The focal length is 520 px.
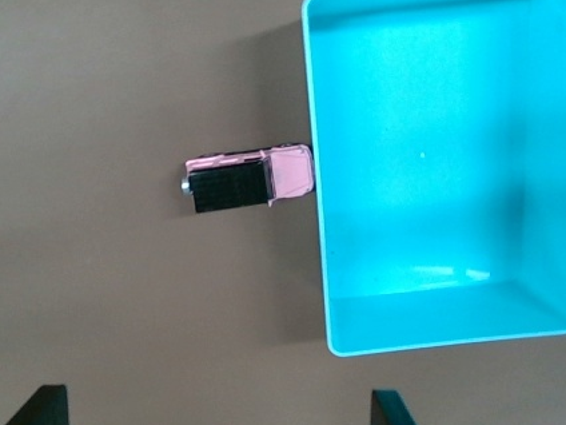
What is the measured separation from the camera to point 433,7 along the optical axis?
0.49 m

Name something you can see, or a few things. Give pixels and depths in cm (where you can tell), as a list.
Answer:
- jeep (244, 181): 49.7 cm
- bin (326, 234)

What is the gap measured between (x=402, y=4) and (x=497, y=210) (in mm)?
233

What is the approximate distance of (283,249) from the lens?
552 millimetres

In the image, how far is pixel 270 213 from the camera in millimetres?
541

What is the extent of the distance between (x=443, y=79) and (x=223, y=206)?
9.79 inches

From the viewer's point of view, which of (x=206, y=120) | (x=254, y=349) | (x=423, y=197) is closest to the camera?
(x=206, y=120)

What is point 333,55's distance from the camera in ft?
1.64

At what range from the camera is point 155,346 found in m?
0.57

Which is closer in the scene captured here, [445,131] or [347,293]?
[445,131]

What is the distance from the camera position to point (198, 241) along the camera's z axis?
0.54 m

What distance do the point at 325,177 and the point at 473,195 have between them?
0.513 ft

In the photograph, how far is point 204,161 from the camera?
509 millimetres

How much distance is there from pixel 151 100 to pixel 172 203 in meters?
0.11

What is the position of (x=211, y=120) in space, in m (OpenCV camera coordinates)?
(-0.071, -0.091, 0.512)

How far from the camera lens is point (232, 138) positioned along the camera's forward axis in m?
0.52

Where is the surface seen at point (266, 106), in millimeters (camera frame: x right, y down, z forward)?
(-17, -105, 511)

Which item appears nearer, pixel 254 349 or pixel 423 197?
pixel 423 197
